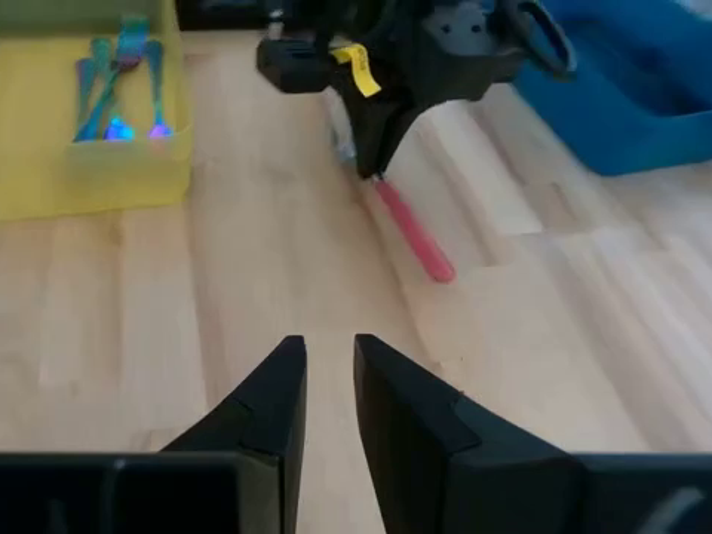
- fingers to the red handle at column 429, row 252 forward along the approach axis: 9.3 in
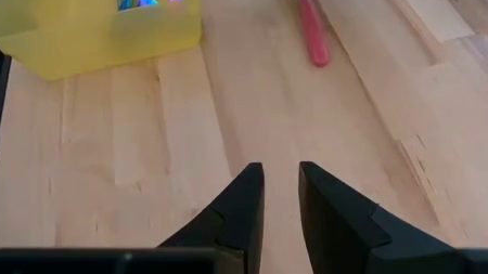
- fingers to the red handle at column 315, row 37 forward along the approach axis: 10.5 in
